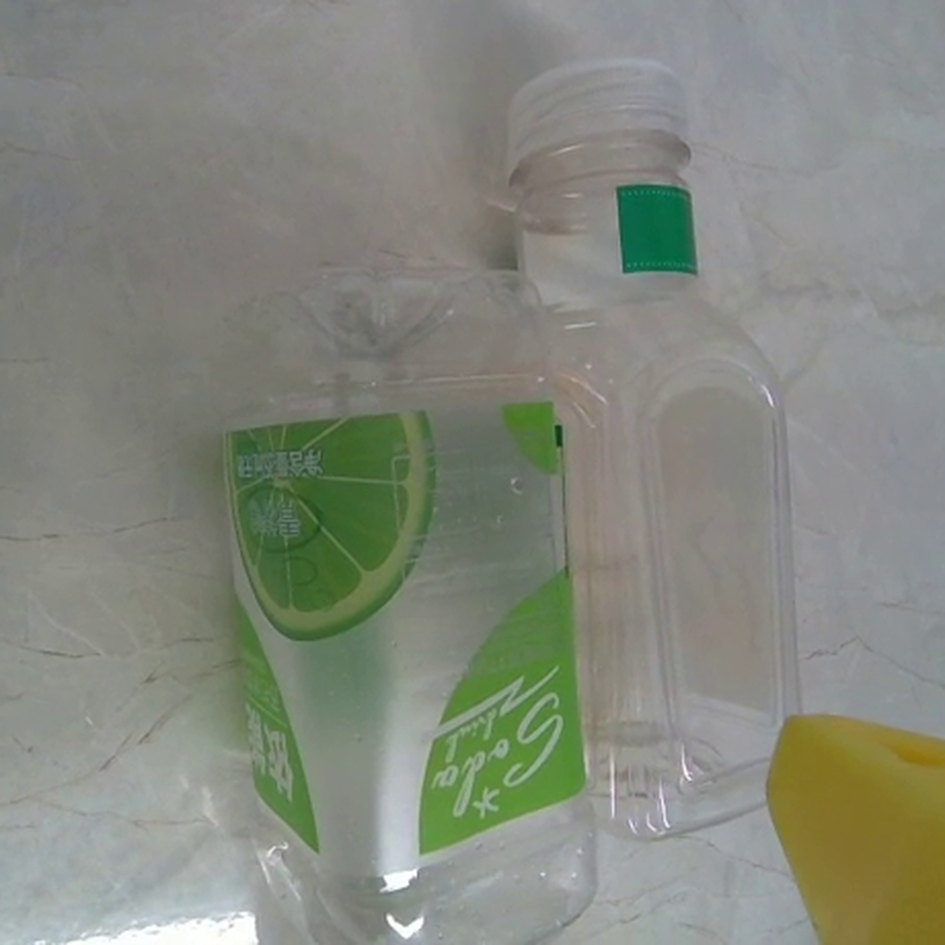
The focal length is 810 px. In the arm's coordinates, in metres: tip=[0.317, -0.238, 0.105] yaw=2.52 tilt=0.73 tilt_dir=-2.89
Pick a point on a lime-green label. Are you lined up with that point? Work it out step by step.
Lime-green label: pixel (403, 658)
Spot straight below the gripper: (160, 655)
Error right in the picture: about 0.023 m
Error up in the picture: about 0.006 m
Picture right, in the arm's axes = (cos(yaw), sin(yaw)) = (cos(2.52), sin(2.52)) = (-0.813, 0.582)
Picture up, in the arm's axes = (-sin(yaw), cos(yaw)) = (-0.582, -0.813)
Move = error right * picture right + error up * picture up = 0.023 * (-0.813, 0.582) + 0.006 * (-0.582, -0.813) = (-0.022, 0.009) m
New position = tip + move = (0.317, -0.238) + (-0.022, 0.009) = (0.295, -0.229) m
Distance to move = sqrt((-0.022)^2 + 0.009^2) = 0.024 m
Lined up (within 0.02 m)? 0.024 >= 0.02, so no
